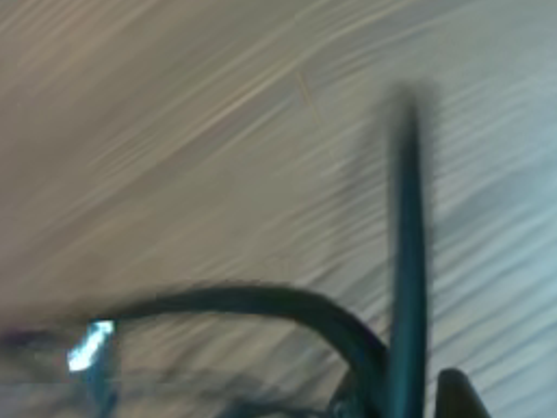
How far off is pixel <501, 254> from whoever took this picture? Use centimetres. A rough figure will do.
30
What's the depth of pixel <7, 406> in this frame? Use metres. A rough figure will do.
0.43
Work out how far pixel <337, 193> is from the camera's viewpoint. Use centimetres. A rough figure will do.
34
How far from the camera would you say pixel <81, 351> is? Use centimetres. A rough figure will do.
41
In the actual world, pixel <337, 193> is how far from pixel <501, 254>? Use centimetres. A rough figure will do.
9
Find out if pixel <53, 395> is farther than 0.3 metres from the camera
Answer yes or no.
Yes.
